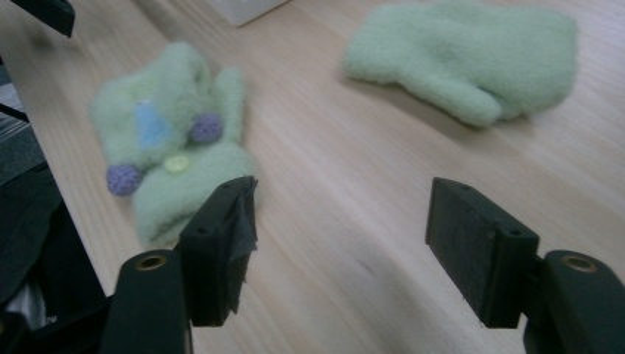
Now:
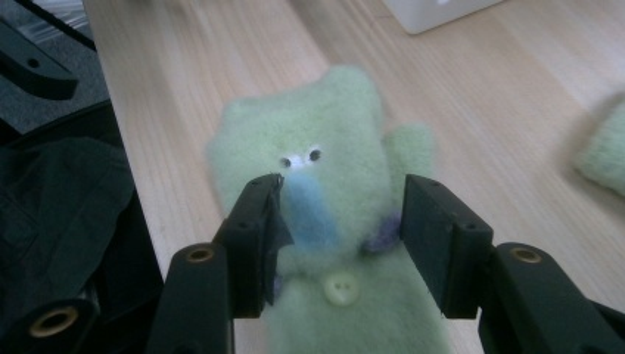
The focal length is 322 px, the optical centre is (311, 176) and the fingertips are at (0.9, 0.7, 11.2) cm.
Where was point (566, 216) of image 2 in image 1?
[342, 103]
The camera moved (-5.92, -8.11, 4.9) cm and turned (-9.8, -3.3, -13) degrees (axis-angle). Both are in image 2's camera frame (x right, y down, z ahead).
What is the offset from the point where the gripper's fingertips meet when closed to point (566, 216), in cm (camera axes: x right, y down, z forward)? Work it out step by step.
Same point in image 1: (342, 103)
Lens distortion: small
With the camera's turn undone = (342, 103) rotated by (9.8, 3.3, 13) degrees = (386, 54)
Parallax in x = 386 − 566 = -180 px
Pixels from centre = 386 − 311 = 75 px
Depth = (focal length × move right − pixels from centre × move ahead) ÷ parallax = (322 × (-5.92) − 75 × 4.9) ÷ (-180) = (-1906.24 − 367.5) ÷ (-180) = -2273.74 ÷ (-180) = 12.6 cm
Right of the camera = (x − centre x) × depth ÷ focal length = (566 − 311) × 12.6 ÷ 322 = 10.0 cm
Down from the camera = (y − centre y) × depth ÷ focal length = (216 − 176) × 12.6 ÷ 322 = 1.6 cm
Offset = (right, down, depth) − fingertips = (10.0, 1.6, 12.6) − (0.9, 0.7, 11.2) = (9.1, 0.9, 1.4) cm
Between the fingers? no
